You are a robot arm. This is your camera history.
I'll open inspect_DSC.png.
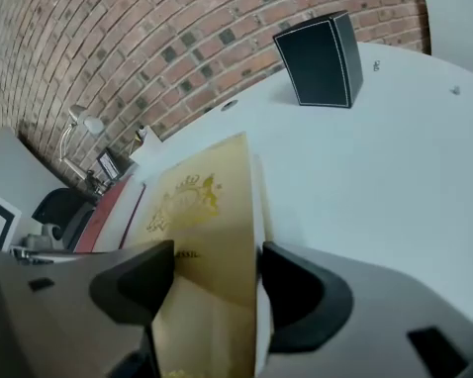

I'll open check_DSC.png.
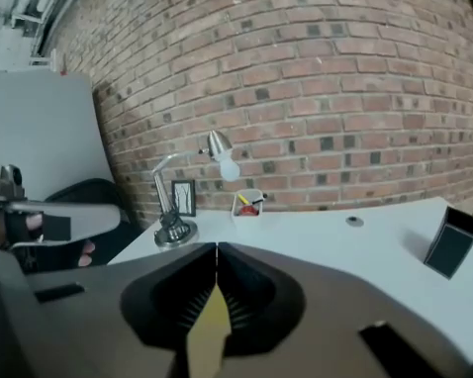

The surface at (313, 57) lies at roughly 32 cm from the camera.
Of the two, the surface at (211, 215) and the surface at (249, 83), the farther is the surface at (211, 215).
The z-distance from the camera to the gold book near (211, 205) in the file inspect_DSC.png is 11 cm.
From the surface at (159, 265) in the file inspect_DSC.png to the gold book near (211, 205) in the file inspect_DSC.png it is 5 cm.
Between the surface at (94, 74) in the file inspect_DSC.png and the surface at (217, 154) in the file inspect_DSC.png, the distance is 61 cm.
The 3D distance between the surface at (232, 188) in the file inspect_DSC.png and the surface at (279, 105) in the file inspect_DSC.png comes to 23 cm.
